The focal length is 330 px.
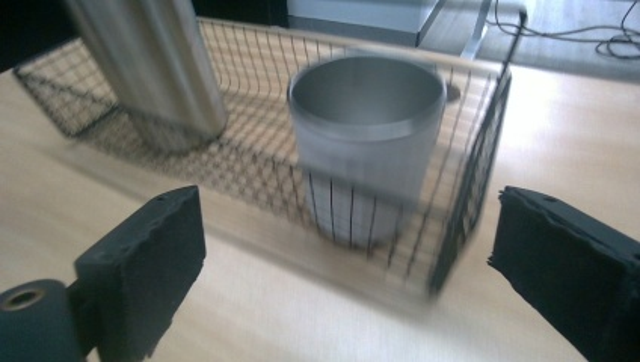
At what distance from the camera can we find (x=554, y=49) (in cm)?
161.0

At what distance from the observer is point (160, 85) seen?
258mm

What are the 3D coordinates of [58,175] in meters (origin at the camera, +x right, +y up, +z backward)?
(-0.243, 0.005, -0.303)

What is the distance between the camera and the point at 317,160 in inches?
7.66

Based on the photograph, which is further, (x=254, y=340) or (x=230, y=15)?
(x=230, y=15)

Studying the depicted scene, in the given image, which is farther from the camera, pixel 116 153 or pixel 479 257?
pixel 116 153

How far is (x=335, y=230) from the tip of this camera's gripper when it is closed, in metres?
0.120

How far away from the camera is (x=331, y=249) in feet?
0.759

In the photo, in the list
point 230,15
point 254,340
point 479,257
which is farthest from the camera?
point 230,15

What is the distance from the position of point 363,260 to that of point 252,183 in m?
0.115

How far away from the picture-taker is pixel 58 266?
0.777ft

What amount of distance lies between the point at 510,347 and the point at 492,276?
0.042 m

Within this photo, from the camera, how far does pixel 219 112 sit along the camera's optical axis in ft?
1.027

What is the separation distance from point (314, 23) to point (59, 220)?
6.095 ft

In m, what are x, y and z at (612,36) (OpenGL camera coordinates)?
(1.463, 0.719, -1.634)

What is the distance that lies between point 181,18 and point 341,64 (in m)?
0.131

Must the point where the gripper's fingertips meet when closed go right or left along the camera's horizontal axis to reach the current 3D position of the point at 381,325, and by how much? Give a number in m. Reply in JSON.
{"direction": "right", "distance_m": 0.028}

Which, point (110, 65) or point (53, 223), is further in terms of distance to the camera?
point (53, 223)

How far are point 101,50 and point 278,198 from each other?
0.547 feet

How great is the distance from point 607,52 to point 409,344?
6.641ft

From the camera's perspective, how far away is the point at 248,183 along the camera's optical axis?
0.919 feet

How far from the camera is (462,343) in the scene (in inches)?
7.31

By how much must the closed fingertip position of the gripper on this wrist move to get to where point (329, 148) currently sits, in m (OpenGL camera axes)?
(-0.003, 0.024, -0.071)

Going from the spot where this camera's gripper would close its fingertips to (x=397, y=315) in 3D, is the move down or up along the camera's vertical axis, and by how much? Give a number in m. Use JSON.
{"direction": "down", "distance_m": 0.076}

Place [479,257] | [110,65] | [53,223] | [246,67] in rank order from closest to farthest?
[479,257], [110,65], [53,223], [246,67]

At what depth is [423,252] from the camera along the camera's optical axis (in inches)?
8.87

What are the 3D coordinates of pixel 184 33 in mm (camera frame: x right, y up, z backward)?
(-105, 114, -254)
